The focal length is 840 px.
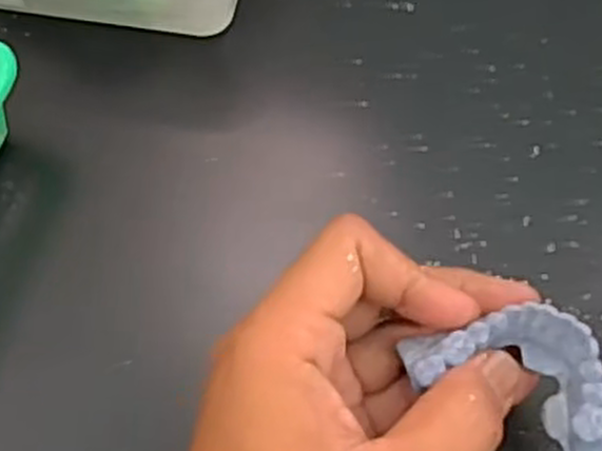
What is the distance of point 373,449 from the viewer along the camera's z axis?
252 mm

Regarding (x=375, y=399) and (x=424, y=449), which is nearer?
(x=424, y=449)

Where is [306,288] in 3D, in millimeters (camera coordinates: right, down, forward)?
(1, 19, 267)

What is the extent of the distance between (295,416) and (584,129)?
0.665 ft

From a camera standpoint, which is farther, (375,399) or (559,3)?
(559,3)

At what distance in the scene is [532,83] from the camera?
39.0cm

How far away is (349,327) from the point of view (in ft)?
0.963

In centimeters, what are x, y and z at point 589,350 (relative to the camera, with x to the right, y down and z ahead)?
(8.7, 3.8, 27.7)

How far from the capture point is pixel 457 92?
390 millimetres

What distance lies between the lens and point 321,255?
272 mm

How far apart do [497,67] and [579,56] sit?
0.120 feet

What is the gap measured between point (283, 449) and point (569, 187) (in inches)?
7.41

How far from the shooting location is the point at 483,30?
0.403 metres

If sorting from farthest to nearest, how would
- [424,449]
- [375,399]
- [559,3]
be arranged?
[559,3], [375,399], [424,449]

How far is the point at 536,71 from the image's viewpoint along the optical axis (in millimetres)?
392

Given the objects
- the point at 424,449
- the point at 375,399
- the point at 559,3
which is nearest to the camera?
the point at 424,449

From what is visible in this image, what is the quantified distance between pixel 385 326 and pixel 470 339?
32mm

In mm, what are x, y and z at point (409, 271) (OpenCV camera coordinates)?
(34, 14, 277)

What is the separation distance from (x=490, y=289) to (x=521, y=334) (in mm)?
20

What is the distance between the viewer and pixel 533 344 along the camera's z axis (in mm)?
287

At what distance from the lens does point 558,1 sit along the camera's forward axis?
40.7 cm
